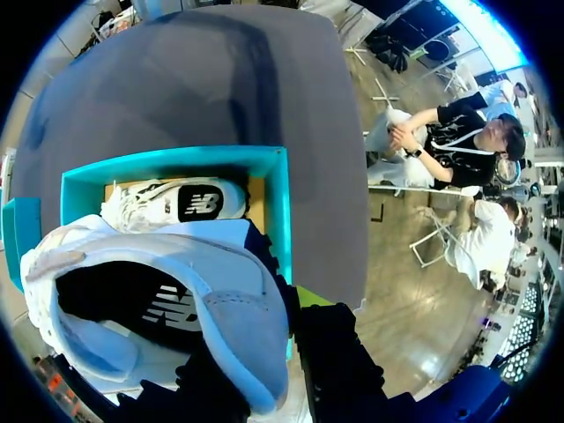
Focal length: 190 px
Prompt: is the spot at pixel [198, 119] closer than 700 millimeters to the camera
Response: yes

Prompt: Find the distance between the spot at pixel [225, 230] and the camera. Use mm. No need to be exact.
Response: roughly 114 millimeters

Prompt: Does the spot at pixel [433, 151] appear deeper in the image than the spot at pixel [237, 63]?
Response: yes

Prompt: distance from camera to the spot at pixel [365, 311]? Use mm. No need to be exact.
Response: roughly 1339 millimeters

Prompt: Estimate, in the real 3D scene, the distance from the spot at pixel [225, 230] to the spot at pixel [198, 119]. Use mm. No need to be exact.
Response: roughly 312 millimeters

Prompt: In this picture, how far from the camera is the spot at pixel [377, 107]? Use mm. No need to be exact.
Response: roughly 1304 millimeters

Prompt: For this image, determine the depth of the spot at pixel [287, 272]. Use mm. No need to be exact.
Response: roughly 213 millimeters

